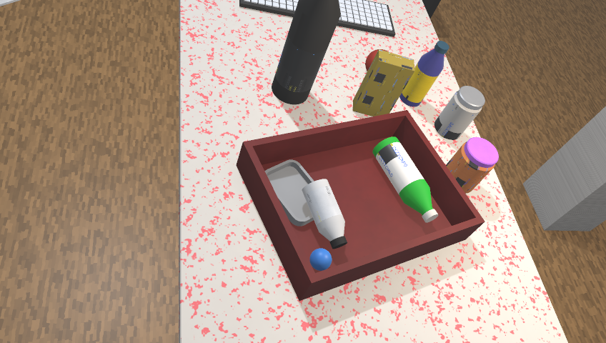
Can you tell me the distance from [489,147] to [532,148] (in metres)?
1.42

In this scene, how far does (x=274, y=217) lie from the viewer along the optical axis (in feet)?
2.98

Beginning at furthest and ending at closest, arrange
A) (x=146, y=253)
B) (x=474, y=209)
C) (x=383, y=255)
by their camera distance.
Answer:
(x=146, y=253) → (x=474, y=209) → (x=383, y=255)

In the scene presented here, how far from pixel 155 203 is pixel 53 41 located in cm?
80.4

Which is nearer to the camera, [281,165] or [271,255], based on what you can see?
[271,255]

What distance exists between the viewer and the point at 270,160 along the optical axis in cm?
103.7

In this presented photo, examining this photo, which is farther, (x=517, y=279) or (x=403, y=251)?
(x=517, y=279)

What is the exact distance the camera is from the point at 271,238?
36.91 inches

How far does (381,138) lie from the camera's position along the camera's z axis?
1.18 meters

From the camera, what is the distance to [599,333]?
1837 millimetres

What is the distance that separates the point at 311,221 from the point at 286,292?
0.16 m

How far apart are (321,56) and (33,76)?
49.10 inches

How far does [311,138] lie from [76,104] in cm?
112.3

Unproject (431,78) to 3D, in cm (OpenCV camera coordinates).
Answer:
(30.2, -21.7, 120.3)

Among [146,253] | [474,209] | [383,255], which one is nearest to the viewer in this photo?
[383,255]

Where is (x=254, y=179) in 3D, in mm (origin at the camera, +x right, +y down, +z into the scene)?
(-91, 14, 954)

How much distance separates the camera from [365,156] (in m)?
1.13

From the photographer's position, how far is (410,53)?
1.41 meters

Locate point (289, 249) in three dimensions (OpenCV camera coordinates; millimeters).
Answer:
(-24, 134, 881)

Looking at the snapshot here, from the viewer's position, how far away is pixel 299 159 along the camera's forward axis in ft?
3.51

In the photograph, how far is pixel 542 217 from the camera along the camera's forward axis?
6.793 feet

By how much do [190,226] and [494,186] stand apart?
70.5 centimetres
